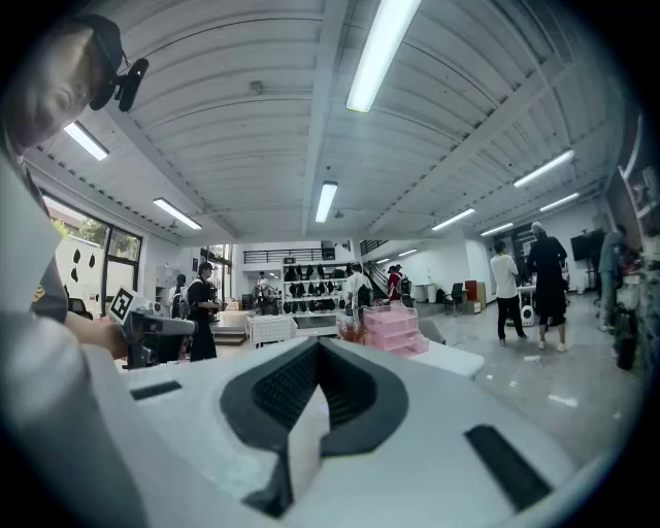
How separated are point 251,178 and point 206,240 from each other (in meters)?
2.863

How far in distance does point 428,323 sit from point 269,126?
106.39 inches

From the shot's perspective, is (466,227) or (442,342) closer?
(442,342)

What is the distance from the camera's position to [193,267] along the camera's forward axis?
4.381m

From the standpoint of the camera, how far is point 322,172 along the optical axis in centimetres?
208.0

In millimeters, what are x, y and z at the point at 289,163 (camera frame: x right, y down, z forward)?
(-463, -1333, 1829)

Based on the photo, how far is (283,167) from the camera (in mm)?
1894

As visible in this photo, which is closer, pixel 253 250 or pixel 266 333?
pixel 266 333

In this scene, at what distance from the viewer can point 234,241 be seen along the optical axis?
3.905 metres

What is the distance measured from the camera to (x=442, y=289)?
15.279 ft

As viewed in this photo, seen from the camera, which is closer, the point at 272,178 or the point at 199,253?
the point at 272,178

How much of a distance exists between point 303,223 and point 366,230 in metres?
1.981

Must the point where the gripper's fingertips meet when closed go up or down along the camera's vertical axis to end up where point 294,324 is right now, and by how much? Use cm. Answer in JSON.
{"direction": "down", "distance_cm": 98.2}

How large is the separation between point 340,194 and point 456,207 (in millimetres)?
3013

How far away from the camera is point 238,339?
3.158 meters

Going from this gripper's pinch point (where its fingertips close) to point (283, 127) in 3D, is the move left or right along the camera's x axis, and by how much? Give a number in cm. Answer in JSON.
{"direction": "left", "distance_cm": 42.2}

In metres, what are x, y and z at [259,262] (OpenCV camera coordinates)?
(-2.263, -0.061, 5.205)

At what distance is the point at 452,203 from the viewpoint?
290.2 centimetres

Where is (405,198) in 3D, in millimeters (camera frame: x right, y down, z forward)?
(1584, -1280, 2704)

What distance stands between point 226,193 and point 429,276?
6441 mm

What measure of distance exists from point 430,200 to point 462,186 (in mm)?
730

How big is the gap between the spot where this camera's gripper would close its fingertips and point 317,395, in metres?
0.682

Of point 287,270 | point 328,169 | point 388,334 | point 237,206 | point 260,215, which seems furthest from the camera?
point 287,270

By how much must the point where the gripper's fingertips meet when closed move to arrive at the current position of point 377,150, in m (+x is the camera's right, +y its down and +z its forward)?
(0.689, -1.507, 1.563)

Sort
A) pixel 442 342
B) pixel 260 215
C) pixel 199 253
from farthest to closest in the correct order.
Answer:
pixel 199 253, pixel 260 215, pixel 442 342

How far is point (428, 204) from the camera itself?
3035mm

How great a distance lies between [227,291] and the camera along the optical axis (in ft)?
17.532
